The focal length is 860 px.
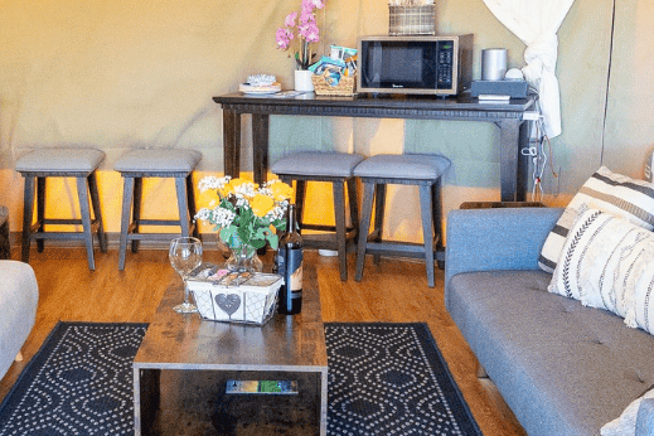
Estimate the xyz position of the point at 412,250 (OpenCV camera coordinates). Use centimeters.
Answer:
(46, 18, 483)

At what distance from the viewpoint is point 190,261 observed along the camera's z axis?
2.80 metres

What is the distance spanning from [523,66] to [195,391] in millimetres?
2879

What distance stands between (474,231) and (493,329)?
2.07 feet

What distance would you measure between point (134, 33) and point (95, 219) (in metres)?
1.14

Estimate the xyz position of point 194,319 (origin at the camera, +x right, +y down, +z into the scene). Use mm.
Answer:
(-420, 319, 2691)

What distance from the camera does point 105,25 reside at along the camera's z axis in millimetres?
5040

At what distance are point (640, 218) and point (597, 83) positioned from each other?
1.66 m

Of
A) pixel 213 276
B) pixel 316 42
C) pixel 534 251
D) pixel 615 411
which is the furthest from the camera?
pixel 316 42

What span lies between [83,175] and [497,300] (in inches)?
98.7

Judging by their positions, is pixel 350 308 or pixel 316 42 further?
pixel 316 42

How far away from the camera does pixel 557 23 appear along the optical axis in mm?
4587

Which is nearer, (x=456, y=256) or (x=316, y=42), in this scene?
(x=456, y=256)

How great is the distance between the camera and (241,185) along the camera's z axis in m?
2.77

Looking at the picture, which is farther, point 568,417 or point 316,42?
point 316,42

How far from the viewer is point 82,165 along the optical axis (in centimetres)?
459

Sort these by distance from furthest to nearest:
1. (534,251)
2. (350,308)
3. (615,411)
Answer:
(350,308) > (534,251) > (615,411)

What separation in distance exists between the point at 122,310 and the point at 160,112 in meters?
1.53

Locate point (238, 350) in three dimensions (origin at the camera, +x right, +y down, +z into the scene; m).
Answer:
(-0.26, 0.38, 2.46)

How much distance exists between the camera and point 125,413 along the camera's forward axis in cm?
302

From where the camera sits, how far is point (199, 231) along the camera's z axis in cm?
504

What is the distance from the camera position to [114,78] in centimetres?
511

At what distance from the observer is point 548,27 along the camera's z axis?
15.1ft
